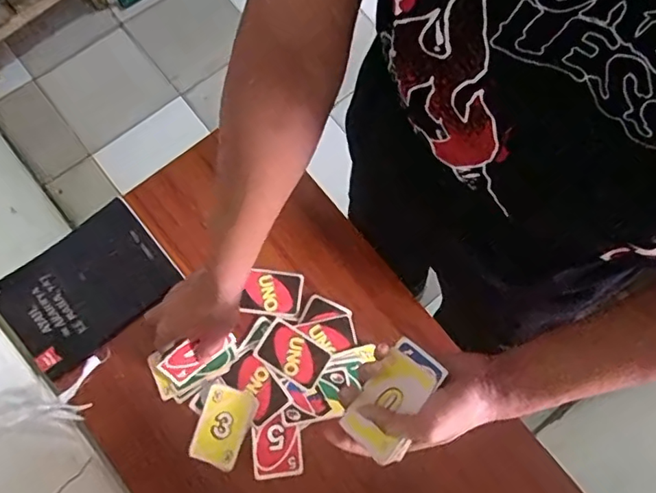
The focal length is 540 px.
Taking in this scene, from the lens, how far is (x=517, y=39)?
27.2 centimetres

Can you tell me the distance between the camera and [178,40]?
165.6cm

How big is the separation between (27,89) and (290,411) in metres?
1.35

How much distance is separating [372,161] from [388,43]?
252 millimetres

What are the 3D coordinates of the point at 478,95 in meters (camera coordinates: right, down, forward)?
(0.091, -0.091, 0.322)

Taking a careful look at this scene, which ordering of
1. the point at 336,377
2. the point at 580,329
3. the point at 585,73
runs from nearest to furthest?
the point at 585,73
the point at 580,329
the point at 336,377

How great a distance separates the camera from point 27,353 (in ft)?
2.12

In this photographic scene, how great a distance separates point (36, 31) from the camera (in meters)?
1.49

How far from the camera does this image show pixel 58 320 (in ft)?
2.17

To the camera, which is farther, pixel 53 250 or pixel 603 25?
pixel 53 250

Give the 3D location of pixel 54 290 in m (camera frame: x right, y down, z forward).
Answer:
(-0.330, 0.053, 0.664)

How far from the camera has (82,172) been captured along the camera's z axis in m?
1.50

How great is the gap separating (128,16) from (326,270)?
132.6 centimetres

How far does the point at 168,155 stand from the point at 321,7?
138.7 cm

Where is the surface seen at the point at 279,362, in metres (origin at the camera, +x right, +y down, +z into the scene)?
(-0.058, 0.141, 0.663)

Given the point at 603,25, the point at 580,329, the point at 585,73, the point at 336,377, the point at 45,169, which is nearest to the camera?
the point at 603,25

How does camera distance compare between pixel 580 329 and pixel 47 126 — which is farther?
pixel 47 126

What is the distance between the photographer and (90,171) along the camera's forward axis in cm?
151.4

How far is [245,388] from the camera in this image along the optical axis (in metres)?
0.66

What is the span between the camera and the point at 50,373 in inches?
25.44

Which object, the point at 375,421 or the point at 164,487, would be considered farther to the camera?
the point at 164,487

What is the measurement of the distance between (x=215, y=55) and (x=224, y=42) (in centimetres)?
5.0

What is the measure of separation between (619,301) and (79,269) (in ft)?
1.94
